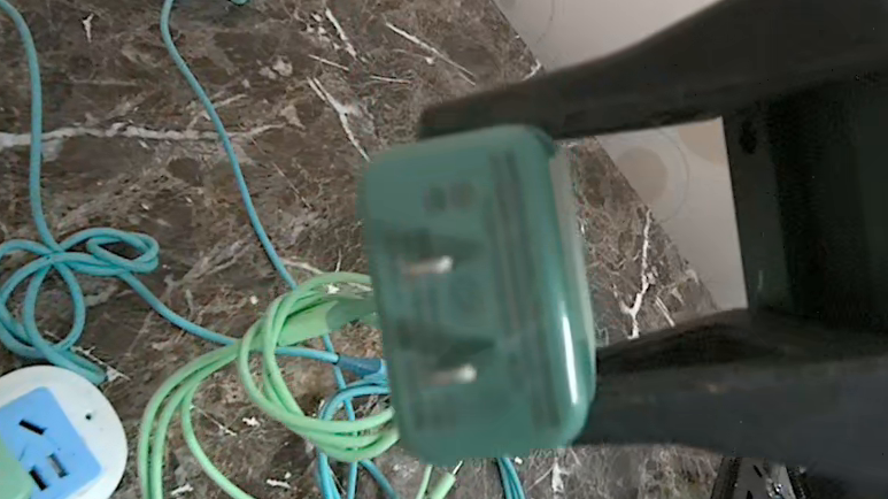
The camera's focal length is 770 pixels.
> Assuming x increases rightward, does the white strip @ (85, 427) have a larger x-coordinate than the image's centre pixel?
Options: yes | no
no
> To keep a tool well away from the plug @ (478, 294), on which side of the white strip @ (85, 427) should it wait, right or left in the image?
Options: left | right
left
> If the camera faces along -z, as in OpenGL, which would have the smaller z coordinate, the plug @ (478, 294) or the white strip @ (85, 427)?
Options: the white strip | the plug
the white strip
